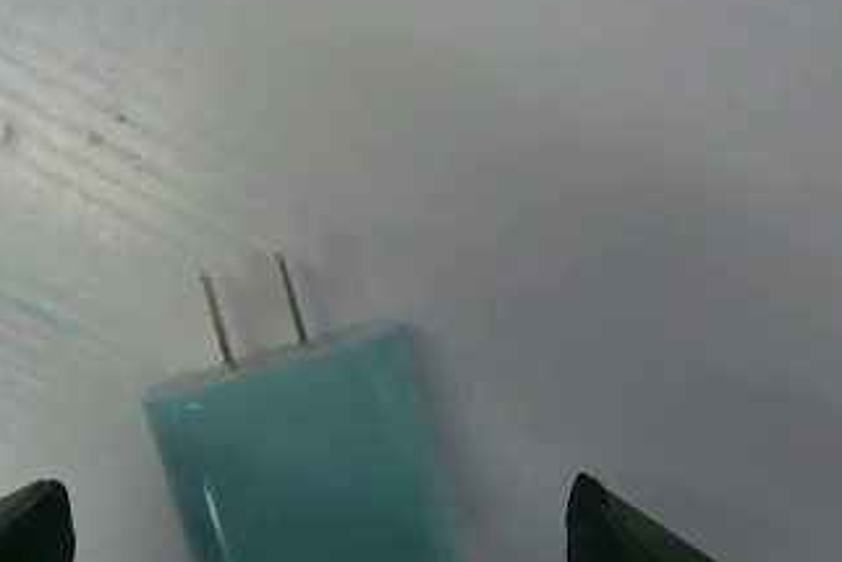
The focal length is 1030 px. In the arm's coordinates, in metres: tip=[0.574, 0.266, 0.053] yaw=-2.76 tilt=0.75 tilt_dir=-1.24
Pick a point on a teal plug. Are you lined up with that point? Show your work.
Teal plug: at (296, 458)
Going straight down, the gripper lands at: (314, 492)
Error right in the picture ≈ -0.003 m
Error up in the picture ≈ 0.004 m
Picture right, in the arm's axes = (cos(yaw), sin(yaw)) = (cos(-2.76), sin(-2.76)) = (-0.928, -0.372)
Picture up, in the arm's axes = (-sin(yaw), cos(yaw)) = (0.372, -0.928)
Move = error right × picture right + error up × picture up = -0.003 × (-0.928, -0.372) + 0.004 × (0.372, -0.928) = (0.004, -0.003) m
New position = tip + move = (0.574, 0.266) + (0.004, -0.003) = (0.578, 0.263) m
Distance to move = √(0.004² + (-0.003)²) = 0.005 m
Lined up (within 0.02 m)? 0.005 < 0.02, so yes
